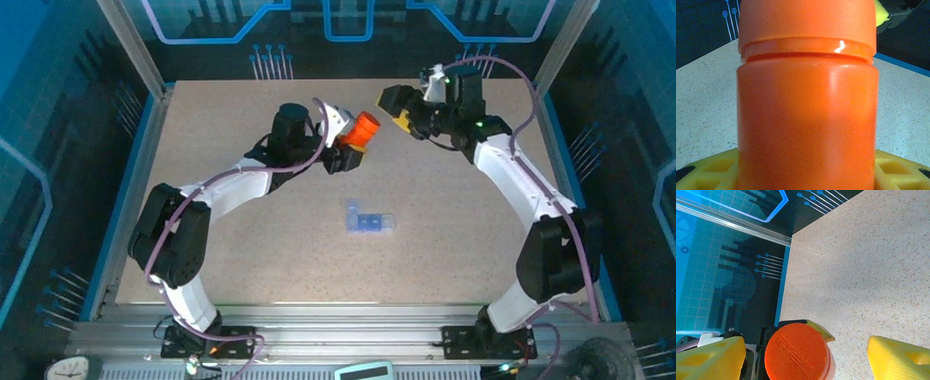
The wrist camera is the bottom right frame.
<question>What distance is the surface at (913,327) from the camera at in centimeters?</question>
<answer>about 27.8 centimeters</answer>
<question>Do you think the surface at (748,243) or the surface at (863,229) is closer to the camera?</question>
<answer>the surface at (863,229)</answer>
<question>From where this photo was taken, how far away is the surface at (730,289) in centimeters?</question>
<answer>about 70.7 centimeters</answer>
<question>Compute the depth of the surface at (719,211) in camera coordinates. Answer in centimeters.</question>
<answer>about 66.0 centimeters</answer>
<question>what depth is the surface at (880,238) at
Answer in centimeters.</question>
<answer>about 36.4 centimeters</answer>
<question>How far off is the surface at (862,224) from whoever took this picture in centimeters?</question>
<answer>about 41.8 centimeters</answer>
